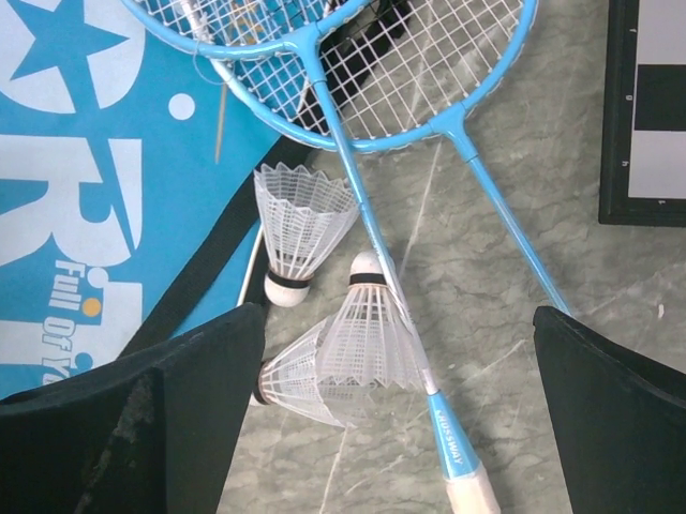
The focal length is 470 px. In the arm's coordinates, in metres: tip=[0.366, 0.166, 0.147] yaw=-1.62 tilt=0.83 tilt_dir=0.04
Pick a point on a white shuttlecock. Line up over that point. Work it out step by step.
White shuttlecock: at (306, 227)
Spot straight below the gripper: (428, 276)
Offset right in the picture ≈ -0.059 m
Offset up in the picture ≈ 0.029 m
Picture right, in the arm's axes = (cos(yaw), sin(yaw)) = (cos(-1.62), sin(-1.62)) = (-0.049, -0.999)
Picture up, in the arm's axes = (-sin(yaw), cos(yaw)) = (0.999, -0.049)
Move = offset right × picture right + offset up × picture up = -0.059 × (-0.049, -0.999) + 0.029 × (0.999, -0.049) = (0.032, 0.058) m
New position = tip + move = (0.366, 0.166) + (0.032, 0.058) = (0.398, 0.224) m
Length of the move = √(0.032² + 0.058²) = 0.066 m
Lined up already (within 0.02 m)? 0.066 ≥ 0.02, so no
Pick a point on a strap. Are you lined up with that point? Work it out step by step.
Strap: at (289, 152)
Spot straight below the gripper: (428, 276)
Offset right in the picture ≈ -0.081 m
Offset up in the picture ≈ 0.074 m
Picture right, in the arm's axes = (cos(yaw), sin(yaw)) = (cos(-1.62), sin(-1.62)) = (-0.049, -0.999)
Picture up, in the arm's axes = (-sin(yaw), cos(yaw)) = (0.999, -0.049)
Move = offset right × picture right + offset up × picture up = -0.081 × (-0.049, -0.999) + 0.074 × (0.999, -0.049) = (0.078, 0.077) m
New position = tip + move = (0.366, 0.166) + (0.078, 0.077) = (0.444, 0.243) m
Length of the move = √(0.078² + 0.077²) = 0.110 m
Lined up (within 0.02 m)? 0.110 ≥ 0.02, so no
